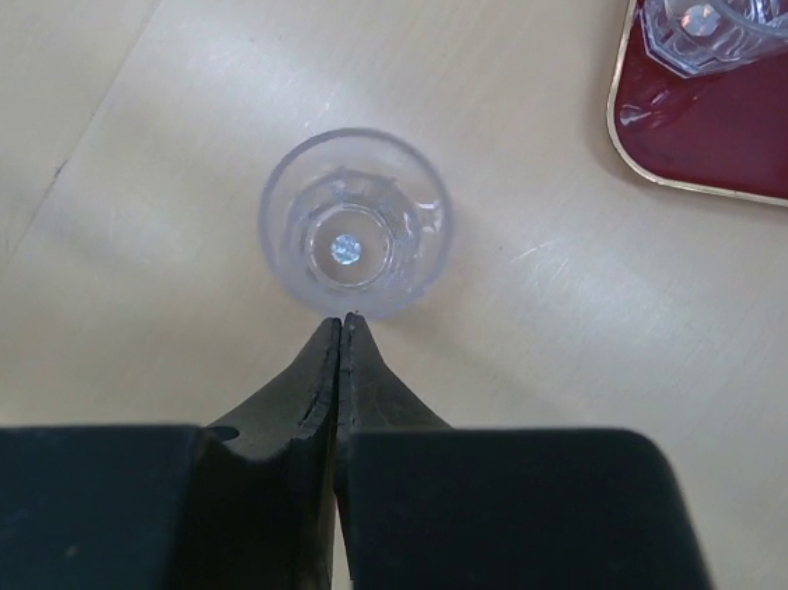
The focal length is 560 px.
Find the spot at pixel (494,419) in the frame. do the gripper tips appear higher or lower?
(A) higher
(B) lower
(A) higher
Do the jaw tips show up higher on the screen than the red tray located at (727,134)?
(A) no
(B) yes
(A) no
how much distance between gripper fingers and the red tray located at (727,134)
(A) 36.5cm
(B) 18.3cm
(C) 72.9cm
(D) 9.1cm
(B) 18.3cm
